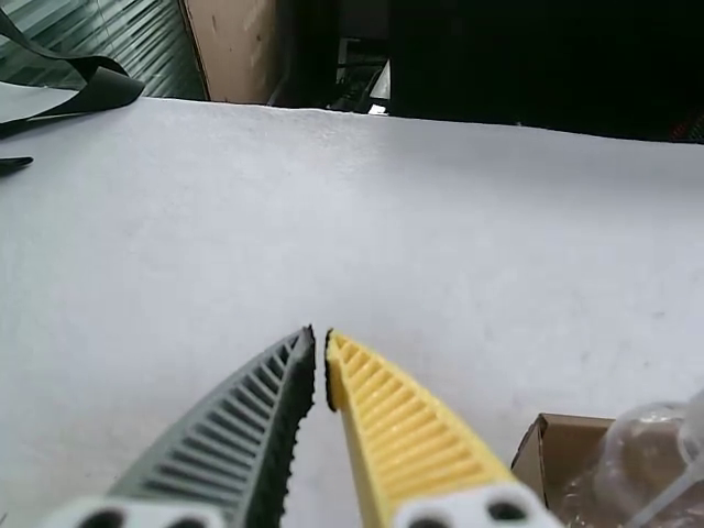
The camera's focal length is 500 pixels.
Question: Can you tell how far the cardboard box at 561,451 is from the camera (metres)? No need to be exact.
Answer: around 0.18 metres

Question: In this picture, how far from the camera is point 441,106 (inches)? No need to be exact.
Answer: around 20 inches

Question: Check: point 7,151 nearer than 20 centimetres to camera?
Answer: no

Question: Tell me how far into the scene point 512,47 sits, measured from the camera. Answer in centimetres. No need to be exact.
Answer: around 45 centimetres

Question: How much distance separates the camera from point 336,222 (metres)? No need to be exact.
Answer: around 0.31 metres

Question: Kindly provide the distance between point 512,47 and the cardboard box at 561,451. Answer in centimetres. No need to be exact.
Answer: around 38 centimetres

